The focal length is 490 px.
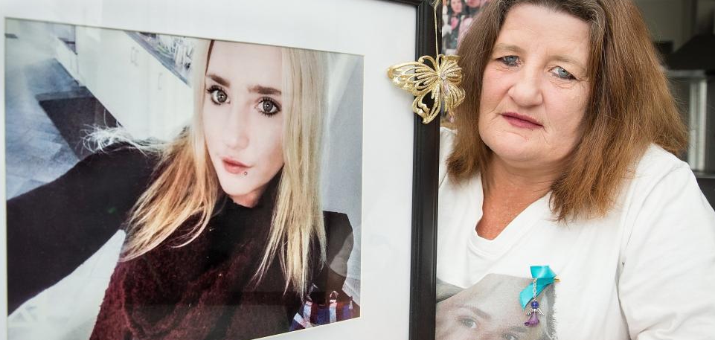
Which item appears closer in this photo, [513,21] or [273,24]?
[273,24]

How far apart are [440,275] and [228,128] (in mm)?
438

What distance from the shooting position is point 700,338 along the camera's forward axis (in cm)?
68

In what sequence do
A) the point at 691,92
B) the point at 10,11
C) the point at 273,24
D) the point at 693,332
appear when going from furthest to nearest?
the point at 691,92 → the point at 693,332 → the point at 273,24 → the point at 10,11

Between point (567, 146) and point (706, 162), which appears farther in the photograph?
point (706, 162)

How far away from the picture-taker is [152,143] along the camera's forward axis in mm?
517

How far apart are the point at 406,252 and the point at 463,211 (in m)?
0.19

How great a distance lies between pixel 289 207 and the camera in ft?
2.00

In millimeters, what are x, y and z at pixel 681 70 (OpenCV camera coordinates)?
(1273, -391, 1941)

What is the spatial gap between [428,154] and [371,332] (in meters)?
0.26

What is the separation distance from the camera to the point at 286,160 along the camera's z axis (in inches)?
23.7

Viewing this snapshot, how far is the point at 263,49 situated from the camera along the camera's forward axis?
564 millimetres

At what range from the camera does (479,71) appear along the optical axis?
2.79 ft

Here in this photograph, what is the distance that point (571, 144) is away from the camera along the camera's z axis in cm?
80

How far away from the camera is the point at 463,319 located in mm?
792

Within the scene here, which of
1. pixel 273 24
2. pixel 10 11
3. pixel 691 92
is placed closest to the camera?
pixel 10 11

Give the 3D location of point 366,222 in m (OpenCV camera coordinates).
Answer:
(0.01, 0.07, 0.67)

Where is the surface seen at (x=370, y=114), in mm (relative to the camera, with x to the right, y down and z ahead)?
(17, -74, 657)

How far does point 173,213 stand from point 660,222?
0.68m

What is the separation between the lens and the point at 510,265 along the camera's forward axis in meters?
0.79

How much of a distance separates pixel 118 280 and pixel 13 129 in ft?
0.59

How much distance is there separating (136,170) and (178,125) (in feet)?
0.21

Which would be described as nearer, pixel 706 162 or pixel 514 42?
pixel 514 42
